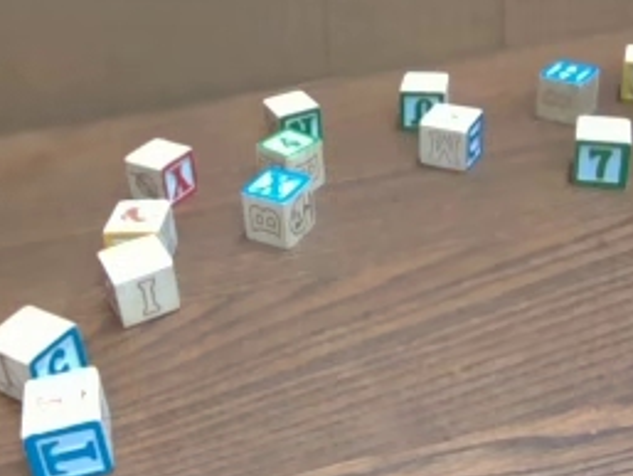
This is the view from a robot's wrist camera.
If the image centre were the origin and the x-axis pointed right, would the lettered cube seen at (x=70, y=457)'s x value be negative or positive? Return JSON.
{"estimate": "negative"}

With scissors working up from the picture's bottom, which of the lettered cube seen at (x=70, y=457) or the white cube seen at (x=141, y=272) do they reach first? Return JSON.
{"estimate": "the lettered cube"}

